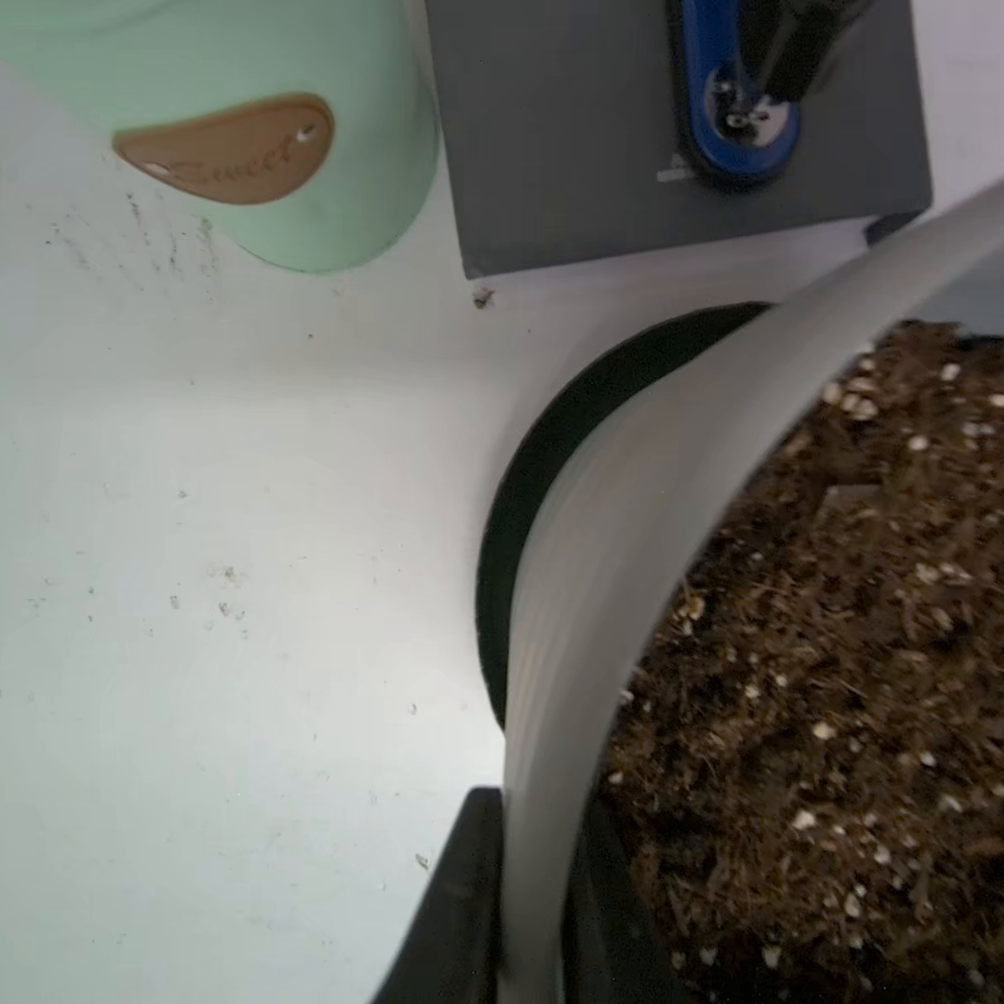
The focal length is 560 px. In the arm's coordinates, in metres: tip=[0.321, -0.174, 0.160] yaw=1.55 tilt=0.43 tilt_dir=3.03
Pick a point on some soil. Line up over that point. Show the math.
Soil: at (943, 740)
Spot straight below the gripper: (536, 813)
Gap right in the picture ≈ 0.106 m
Gap up in the picture ≈ -0.011 m (measured in the arm's xy plane; from this camera angle, the point appears above the landing spot)
Picture right, in the arm's axes = (cos(yaw), sin(yaw)) = (cos(1.55), sin(1.55)) = (0.021, 1.000)
Picture up, in the arm's axes = (-sin(yaw), cos(yaw)) = (-1.000, 0.021)
Move = gap right · picture right + gap up · picture up = 0.106 · (0.021, 1.000) + (-0.011) · (-1.000, 0.021) = (0.013, 0.106) m
Target = tip + move = (0.321, -0.174) + (0.013, 0.106) = (0.334, -0.068) m
Distance to move = √(0.013² + 0.106²) = 0.107 m
Already lined up (within 0.02 m)? 0.107 ≥ 0.02, so no
